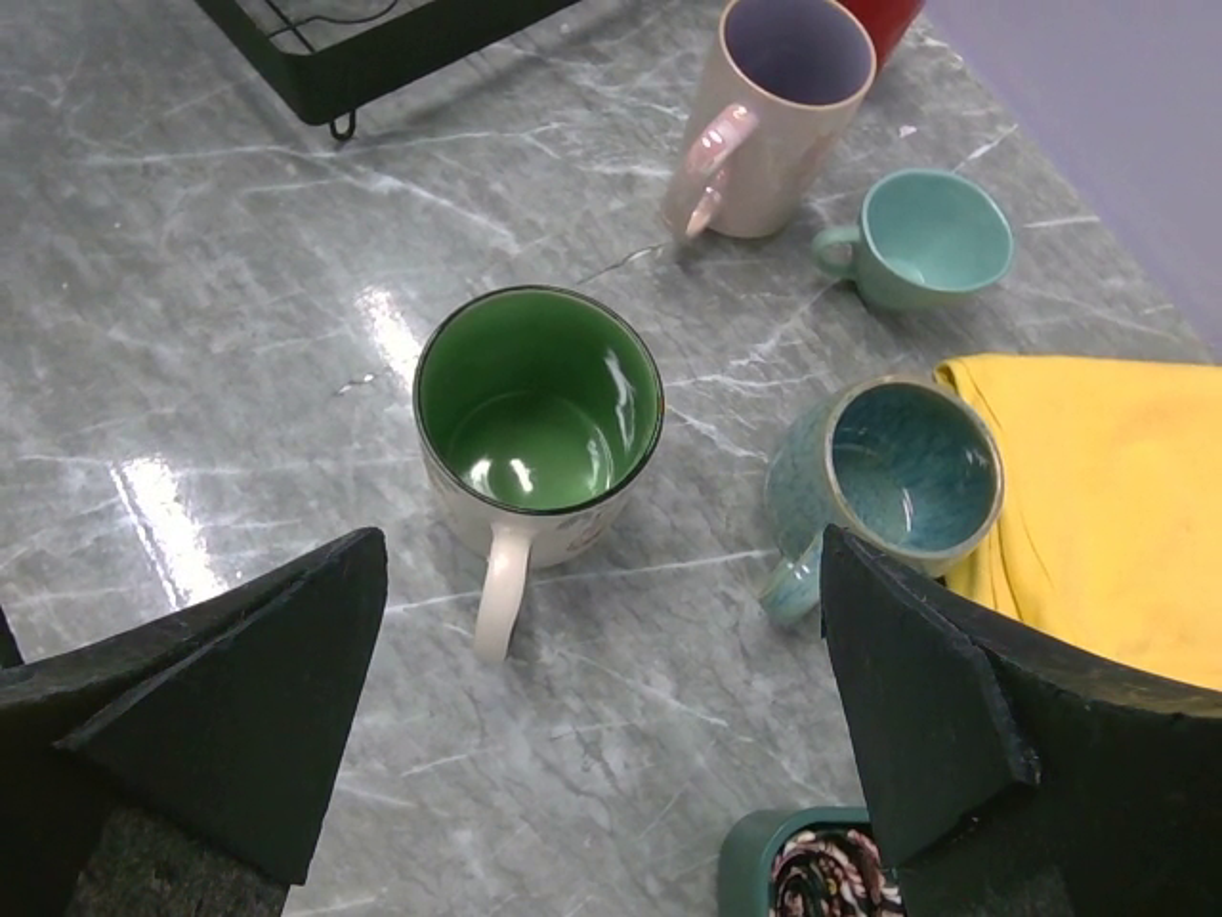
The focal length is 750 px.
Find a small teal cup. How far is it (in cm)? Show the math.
Location: (932, 232)
Opposite edges: (864, 299), (981, 190)
Size in pixels = √((981 − 864)² + (299 − 190)²) = 160 px
Real size ≈ 9.4 cm
Depth = focal length × real size / size in pixels = 750 × 9.4 / 160 = 44.1 cm
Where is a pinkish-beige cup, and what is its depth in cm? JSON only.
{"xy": [774, 106], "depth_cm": 37.5}
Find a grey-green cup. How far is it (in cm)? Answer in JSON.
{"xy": [888, 478], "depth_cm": 42.6}
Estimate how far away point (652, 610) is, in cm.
39.3
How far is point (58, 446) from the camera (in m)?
0.372
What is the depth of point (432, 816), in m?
0.344
